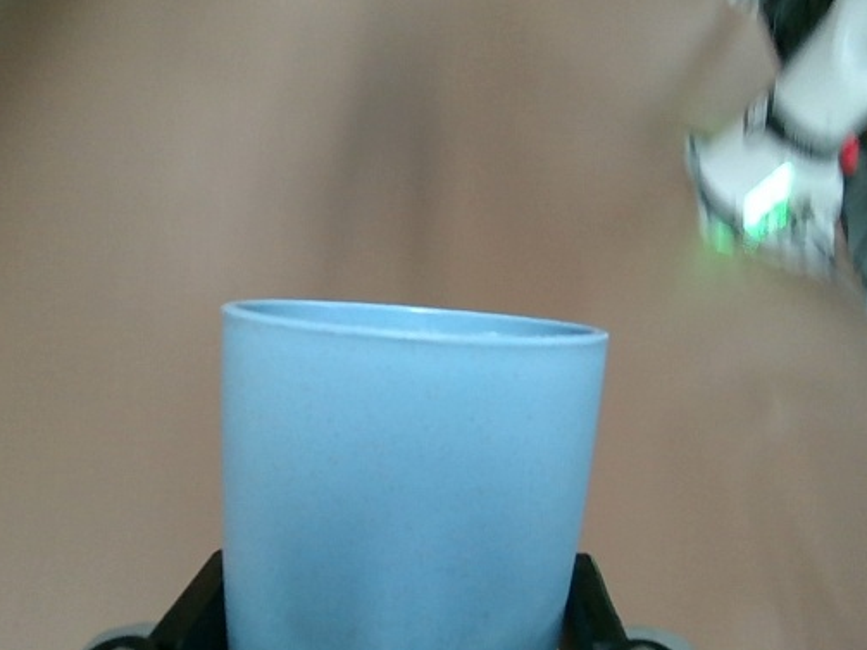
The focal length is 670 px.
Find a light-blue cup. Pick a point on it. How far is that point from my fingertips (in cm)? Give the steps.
Where the fingertips would meet: at (403, 577), depth ≈ 16.4 cm
Light-blue cup: at (407, 447), depth ≈ 11.1 cm
Ahead = object depth - fingertip depth = 11.1 - 16.4 = -5.3 cm
Right of the fingertips ≈ 0.4 cm
Down from the fingertips ≈ -4.2 cm
Straight-line distance = sqrt(ahead^2 + right^2 + down^2) = sqrt((-5.3)^2 + 0.4^2 + (-4.2)^2) = 6.8 cm
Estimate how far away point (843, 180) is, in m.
0.887
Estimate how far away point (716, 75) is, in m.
1.121
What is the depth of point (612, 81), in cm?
99.4
